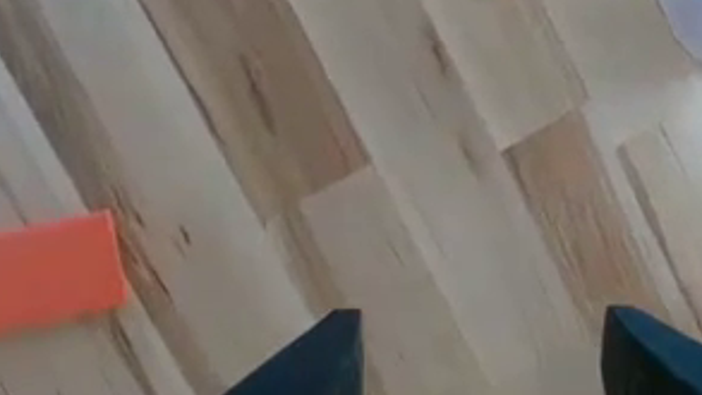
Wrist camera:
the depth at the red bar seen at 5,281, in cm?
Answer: 22.7 centimetres
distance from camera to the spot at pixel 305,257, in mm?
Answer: 264 millimetres
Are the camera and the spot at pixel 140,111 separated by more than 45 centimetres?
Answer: No
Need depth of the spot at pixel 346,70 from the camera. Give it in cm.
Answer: 27.1 centimetres
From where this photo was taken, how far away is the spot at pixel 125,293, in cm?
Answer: 24.8 centimetres
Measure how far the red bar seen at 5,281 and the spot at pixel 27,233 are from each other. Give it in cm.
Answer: 1.5 centimetres
